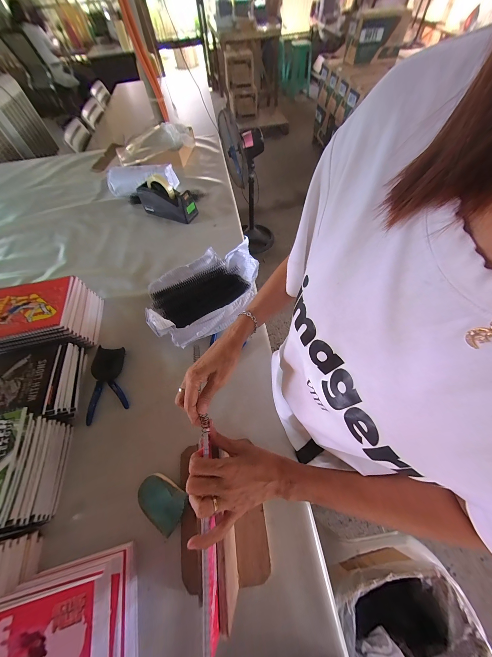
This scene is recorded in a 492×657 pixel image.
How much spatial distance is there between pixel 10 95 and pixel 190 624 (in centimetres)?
240.9

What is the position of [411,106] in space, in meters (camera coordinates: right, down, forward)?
(0.115, -0.154, 0.153)

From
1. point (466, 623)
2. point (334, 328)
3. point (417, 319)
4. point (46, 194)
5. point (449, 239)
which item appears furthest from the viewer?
point (46, 194)

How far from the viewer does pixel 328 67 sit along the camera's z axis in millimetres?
1709

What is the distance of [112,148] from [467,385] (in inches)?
57.70

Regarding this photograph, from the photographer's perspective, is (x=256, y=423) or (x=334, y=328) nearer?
(x=334, y=328)

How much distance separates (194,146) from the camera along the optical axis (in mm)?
965

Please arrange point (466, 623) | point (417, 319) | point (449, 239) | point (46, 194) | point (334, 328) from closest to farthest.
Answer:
1. point (449, 239)
2. point (417, 319)
3. point (334, 328)
4. point (466, 623)
5. point (46, 194)

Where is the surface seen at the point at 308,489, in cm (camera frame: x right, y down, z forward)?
(8.2, 21.0, 28.9)

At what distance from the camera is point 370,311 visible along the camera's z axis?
19.6 centimetres

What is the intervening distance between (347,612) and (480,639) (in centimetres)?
19.7

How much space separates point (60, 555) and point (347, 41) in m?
2.882

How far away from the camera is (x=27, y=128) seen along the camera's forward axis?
54.57 inches

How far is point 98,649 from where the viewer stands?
0.869 ft

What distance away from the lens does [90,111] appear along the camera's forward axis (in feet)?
4.675

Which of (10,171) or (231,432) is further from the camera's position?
(10,171)

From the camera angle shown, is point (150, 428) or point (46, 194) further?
point (46, 194)

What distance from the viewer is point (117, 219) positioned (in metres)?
0.805

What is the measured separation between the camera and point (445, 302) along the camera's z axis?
0.486ft

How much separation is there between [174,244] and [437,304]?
756 millimetres

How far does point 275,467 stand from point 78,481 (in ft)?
1.229

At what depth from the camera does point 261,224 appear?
182.0cm

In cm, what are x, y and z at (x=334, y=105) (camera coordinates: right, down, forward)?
(70.2, -177.1, 176.2)
